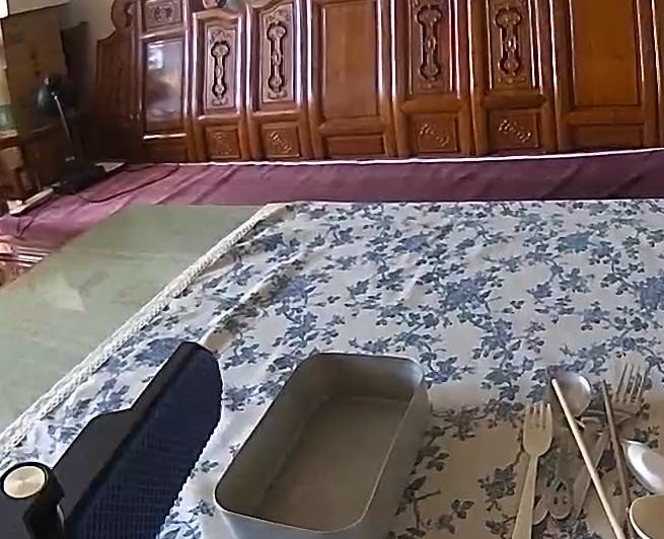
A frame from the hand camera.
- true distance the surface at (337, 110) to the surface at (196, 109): 53.4 cm
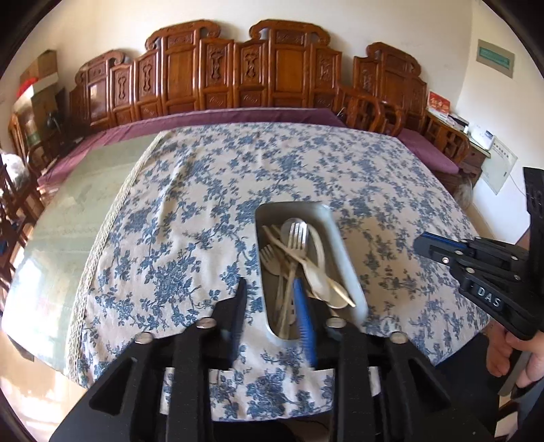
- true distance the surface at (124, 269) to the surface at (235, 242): 20.5 cm
